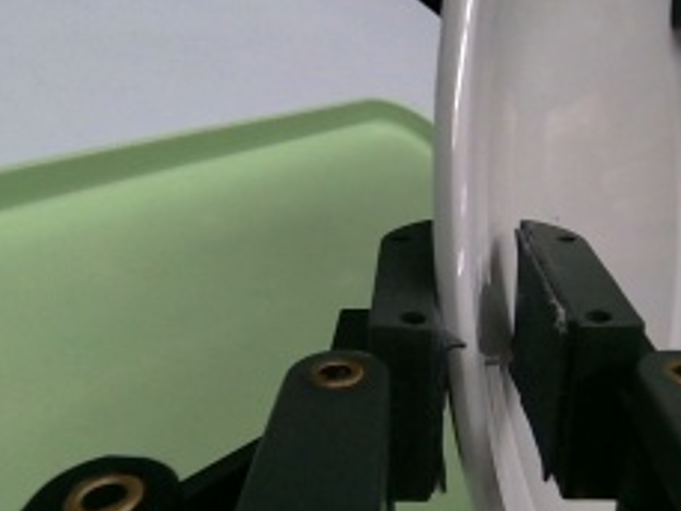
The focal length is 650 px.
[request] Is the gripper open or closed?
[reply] The gripper is partly open, with its jaws on either side of a rim.
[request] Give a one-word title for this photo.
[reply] Gripping
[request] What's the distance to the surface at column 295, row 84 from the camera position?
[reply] about 15.0in
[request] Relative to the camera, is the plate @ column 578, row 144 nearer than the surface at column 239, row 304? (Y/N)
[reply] Y
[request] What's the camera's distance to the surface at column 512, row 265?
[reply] about 4.6in
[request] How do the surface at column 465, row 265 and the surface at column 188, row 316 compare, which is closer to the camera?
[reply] the surface at column 465, row 265
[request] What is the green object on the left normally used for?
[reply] It looks like a tray, which is normally used for carrying or holding things.
